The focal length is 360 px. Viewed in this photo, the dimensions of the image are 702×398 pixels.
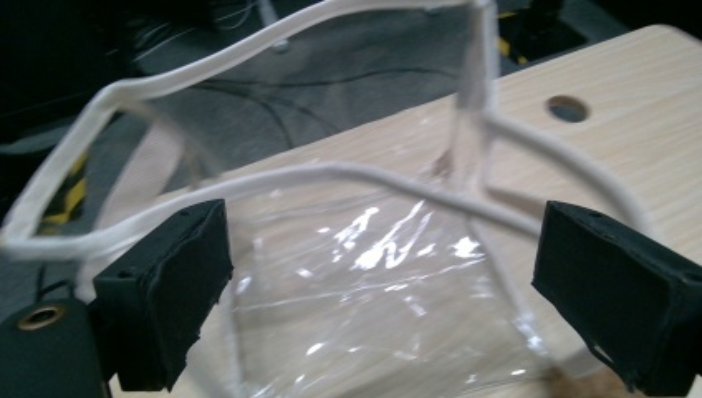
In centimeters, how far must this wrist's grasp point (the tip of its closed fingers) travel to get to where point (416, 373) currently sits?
21.7

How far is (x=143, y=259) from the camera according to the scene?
6.6cm

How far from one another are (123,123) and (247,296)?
4.568 feet

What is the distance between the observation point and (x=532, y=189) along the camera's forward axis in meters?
0.375

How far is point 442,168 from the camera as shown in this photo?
397 millimetres

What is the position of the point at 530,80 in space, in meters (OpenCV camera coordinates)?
(0.238, -0.157, 0.474)

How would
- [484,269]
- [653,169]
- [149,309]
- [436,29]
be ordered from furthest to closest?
[436,29], [653,169], [484,269], [149,309]

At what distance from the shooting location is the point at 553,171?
1.273 feet

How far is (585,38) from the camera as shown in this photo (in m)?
1.546

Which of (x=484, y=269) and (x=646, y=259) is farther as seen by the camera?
(x=484, y=269)

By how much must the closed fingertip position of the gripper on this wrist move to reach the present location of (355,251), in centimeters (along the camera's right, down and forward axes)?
(-0.5, 4.2, 23.1)

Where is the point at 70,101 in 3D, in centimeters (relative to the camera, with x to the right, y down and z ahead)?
(-105.8, -36.7, 134.5)

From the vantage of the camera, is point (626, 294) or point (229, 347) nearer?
point (626, 294)

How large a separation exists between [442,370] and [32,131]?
1716 mm

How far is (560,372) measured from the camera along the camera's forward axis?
27.8 cm

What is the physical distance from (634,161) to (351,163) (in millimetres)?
310

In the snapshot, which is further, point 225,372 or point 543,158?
point 543,158

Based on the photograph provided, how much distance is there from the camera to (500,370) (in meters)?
0.281

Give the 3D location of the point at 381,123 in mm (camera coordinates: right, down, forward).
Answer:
(38, -93, 441)

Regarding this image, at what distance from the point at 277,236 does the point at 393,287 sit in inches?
4.88

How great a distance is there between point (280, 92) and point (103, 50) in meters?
0.641

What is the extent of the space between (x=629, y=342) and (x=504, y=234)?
0.295m

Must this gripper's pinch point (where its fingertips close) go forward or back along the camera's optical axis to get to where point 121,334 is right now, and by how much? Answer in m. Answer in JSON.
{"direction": "back", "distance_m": 0.052}

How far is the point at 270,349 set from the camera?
0.298 meters

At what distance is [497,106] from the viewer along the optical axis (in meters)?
0.446

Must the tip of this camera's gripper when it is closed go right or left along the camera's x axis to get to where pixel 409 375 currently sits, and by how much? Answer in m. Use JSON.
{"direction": "right", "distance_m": 0.037}

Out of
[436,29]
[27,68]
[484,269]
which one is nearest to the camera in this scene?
[484,269]
